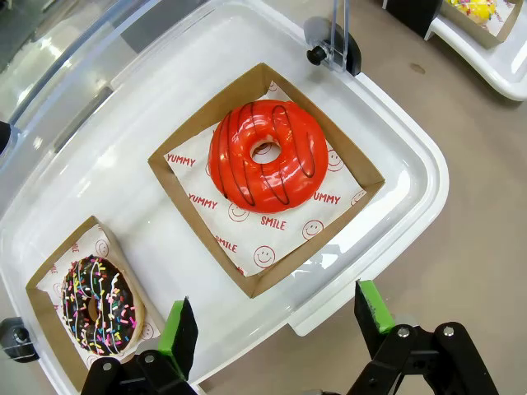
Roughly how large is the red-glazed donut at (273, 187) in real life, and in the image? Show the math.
Physical size: about 9.0 cm
Opposite edges: (208, 156), (327, 156)
Size in pixels = 327 - 208 = 119 px
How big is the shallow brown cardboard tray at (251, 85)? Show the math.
Physical size: about 15.0 cm
Opposite edges: (203, 105), (323, 245)
Size in pixels = sqrt((323 - 203)^2 + (245 - 105)^2) = 184 px
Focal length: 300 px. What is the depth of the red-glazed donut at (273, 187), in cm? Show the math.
Distance from the camera = focal length * physical size / size in pixels = 300 * 9.0 / 119 = 22.7 cm
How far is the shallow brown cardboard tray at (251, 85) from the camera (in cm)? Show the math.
Distance from the camera = focal length * physical size / size in pixels = 300 * 15.0 / 184 = 24.5 cm
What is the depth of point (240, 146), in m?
0.219
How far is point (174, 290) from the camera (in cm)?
24.8
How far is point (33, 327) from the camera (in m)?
0.253
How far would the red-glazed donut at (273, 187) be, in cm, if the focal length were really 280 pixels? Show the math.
Distance from the camera = focal length * physical size / size in pixels = 280 * 9.0 / 119 = 21.2 cm
